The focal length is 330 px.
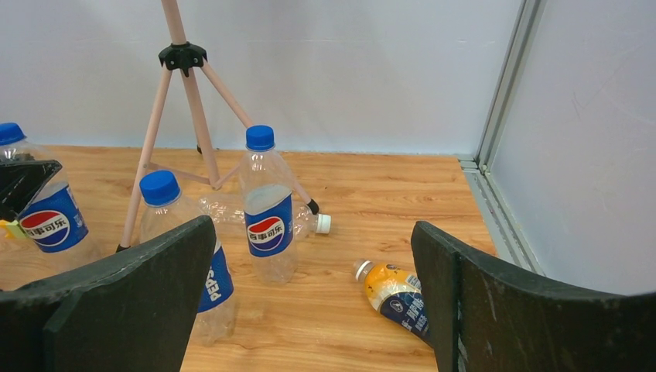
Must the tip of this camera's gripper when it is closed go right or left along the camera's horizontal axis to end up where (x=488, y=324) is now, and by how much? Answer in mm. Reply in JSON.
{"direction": "right", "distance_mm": 44}

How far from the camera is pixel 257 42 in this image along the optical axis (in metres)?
0.654

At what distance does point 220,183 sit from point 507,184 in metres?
0.565

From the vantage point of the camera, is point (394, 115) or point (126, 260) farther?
point (394, 115)

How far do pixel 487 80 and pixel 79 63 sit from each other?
85.7 centimetres

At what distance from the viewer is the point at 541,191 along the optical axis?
0.554 m

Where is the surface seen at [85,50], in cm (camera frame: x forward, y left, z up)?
(68.6, 49.9, 27.8)

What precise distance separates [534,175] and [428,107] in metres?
0.248

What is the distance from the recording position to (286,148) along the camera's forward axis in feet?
2.605

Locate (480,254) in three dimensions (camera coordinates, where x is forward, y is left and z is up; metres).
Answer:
(0.098, -0.046, -0.021)

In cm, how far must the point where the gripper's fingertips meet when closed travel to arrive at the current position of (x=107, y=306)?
8.5

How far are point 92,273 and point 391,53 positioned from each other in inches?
26.03

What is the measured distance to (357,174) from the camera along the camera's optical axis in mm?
689

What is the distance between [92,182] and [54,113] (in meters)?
0.246

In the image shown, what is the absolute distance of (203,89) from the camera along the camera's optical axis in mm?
721

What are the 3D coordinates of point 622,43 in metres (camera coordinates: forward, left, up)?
(0.399, -0.361, 0.170)

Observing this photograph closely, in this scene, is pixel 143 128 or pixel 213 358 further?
pixel 143 128

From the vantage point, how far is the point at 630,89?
0.386 m

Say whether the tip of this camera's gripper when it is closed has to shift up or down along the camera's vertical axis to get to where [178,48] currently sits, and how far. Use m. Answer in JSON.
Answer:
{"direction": "up", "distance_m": 0.203}

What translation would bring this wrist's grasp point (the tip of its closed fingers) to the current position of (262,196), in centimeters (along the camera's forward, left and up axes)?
(23.4, 6.5, 0.4)

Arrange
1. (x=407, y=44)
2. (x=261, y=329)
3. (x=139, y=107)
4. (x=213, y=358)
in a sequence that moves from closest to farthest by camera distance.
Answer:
(x=213, y=358) < (x=261, y=329) < (x=407, y=44) < (x=139, y=107)

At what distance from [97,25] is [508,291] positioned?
0.836 meters

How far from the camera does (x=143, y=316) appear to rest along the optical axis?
92 mm

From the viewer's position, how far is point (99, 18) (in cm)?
64.7

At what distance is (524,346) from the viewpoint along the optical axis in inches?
2.49

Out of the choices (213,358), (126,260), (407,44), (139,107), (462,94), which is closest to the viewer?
(126,260)

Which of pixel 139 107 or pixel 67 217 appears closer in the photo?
pixel 67 217
